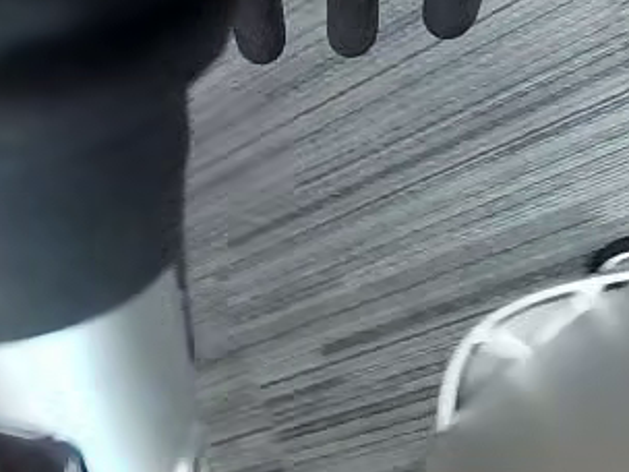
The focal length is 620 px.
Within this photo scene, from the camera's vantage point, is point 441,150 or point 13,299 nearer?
point 13,299

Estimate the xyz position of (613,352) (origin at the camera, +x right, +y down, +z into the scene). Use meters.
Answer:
(0.052, 0.020, 0.115)

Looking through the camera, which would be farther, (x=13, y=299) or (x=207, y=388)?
(x=207, y=388)

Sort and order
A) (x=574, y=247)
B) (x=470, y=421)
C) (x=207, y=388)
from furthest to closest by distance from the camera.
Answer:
(x=207, y=388) > (x=574, y=247) > (x=470, y=421)

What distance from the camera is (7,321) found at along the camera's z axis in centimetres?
6.2

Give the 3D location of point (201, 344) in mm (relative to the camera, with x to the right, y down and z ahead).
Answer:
(-130, 124, 722)

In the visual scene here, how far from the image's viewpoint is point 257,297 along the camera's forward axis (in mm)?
688

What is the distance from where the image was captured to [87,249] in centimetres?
5.9

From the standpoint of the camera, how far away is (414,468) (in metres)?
0.64

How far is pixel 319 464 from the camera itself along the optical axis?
681mm

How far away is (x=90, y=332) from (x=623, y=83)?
57.1cm

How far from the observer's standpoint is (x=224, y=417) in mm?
720

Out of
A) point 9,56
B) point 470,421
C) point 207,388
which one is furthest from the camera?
point 207,388

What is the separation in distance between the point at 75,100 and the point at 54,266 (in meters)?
0.02

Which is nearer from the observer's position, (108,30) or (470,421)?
(108,30)

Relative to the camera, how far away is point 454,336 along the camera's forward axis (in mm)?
615

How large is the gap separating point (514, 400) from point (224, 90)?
2.007 feet

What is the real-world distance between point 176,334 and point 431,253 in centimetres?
55.4

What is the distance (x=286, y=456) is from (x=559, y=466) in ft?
2.00

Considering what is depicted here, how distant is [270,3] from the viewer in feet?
0.52

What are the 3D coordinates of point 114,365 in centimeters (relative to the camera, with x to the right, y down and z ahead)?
(-2.2, 1.4, 6.8)

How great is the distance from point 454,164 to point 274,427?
13.49 inches

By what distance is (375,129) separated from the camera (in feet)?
2.03
